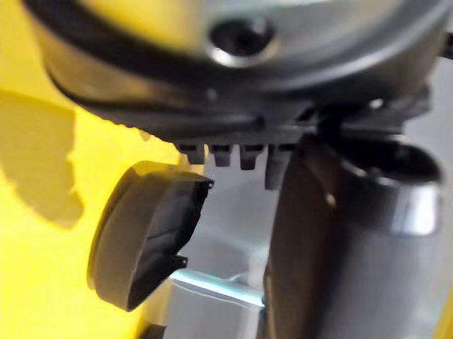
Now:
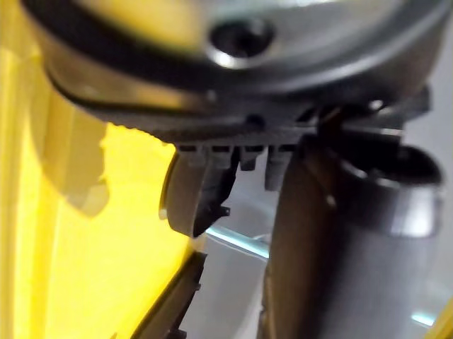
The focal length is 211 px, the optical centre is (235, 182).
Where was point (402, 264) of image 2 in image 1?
moved
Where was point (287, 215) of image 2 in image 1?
on the gripper
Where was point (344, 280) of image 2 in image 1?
on the gripper
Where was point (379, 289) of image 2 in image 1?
moved
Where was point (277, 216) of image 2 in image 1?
on the gripper
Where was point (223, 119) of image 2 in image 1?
on the gripper
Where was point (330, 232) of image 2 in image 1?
on the gripper
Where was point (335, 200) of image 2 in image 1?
on the gripper
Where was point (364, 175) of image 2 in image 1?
on the gripper
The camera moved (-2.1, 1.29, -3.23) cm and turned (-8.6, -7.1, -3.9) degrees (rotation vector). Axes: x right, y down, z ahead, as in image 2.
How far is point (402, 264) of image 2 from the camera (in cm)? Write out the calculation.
Match in image 1: it moved, so can't triangulate
Estimated depth ≈ 3.9 cm
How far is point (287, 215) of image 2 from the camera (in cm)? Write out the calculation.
Match in image 1: it moves with the camera, so can't triangulate
Estimated depth ≈ 6.1 cm
